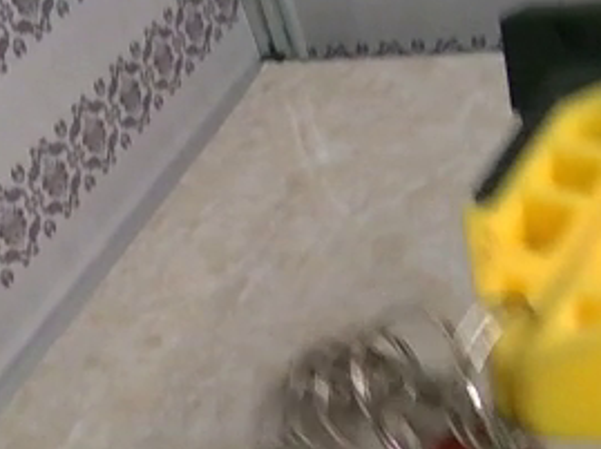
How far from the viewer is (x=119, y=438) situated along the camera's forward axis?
0.556 m

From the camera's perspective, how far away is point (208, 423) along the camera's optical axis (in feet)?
1.799

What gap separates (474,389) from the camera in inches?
5.53

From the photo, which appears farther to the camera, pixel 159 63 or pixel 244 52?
pixel 244 52

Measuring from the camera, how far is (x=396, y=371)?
5.82 inches

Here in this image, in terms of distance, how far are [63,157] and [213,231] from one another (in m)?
0.139

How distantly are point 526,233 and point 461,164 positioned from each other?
53.6 cm

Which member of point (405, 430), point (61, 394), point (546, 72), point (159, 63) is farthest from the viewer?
point (159, 63)

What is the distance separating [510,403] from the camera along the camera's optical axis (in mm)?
140

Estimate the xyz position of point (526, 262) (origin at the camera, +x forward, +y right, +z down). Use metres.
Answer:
(0.149, 0.036, 0.006)

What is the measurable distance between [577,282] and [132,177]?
0.674 metres

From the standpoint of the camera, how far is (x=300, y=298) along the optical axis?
618 mm

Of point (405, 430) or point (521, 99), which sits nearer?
point (405, 430)

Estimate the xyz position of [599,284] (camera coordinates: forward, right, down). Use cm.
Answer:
(14.0, 4.4, 0.9)

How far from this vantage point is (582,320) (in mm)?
140

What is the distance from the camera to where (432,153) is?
709mm

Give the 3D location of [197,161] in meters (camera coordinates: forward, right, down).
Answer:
(0.793, -0.094, -0.056)

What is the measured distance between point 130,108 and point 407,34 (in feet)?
0.984

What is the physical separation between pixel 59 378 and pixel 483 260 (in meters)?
0.516

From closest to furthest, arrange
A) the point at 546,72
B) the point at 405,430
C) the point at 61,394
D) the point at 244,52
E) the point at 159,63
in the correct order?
the point at 405,430 < the point at 546,72 < the point at 61,394 < the point at 159,63 < the point at 244,52

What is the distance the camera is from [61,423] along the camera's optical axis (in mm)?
580

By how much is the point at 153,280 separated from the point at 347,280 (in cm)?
15.7
